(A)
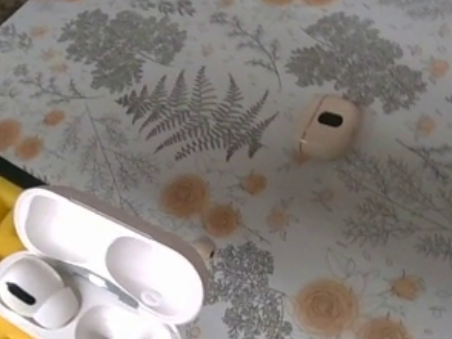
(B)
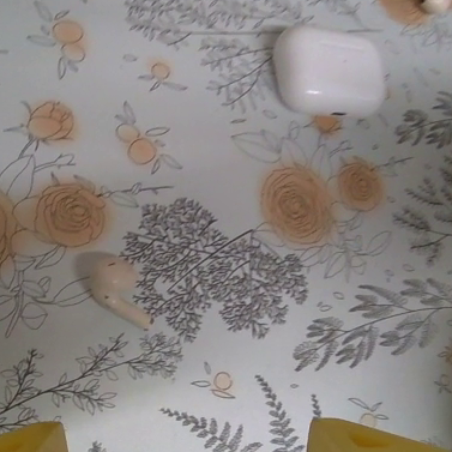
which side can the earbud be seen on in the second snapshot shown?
left
